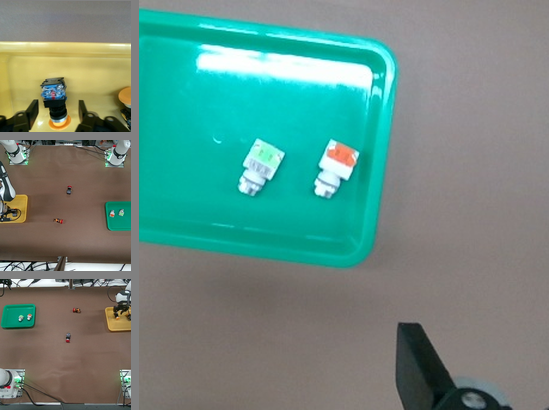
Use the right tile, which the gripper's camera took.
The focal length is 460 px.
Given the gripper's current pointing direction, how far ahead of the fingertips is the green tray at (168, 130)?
About 0.398 m, forward only.
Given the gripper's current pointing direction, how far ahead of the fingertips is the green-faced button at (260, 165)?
About 0.367 m, forward only.
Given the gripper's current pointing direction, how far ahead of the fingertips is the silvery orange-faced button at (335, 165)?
About 0.365 m, forward only.
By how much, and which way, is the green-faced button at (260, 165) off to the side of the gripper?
Probably 0.025 m left.
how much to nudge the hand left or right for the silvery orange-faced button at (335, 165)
Probably 0.060 m right.
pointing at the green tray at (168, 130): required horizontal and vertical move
Roughly 0.138 m left and 0.060 m up.
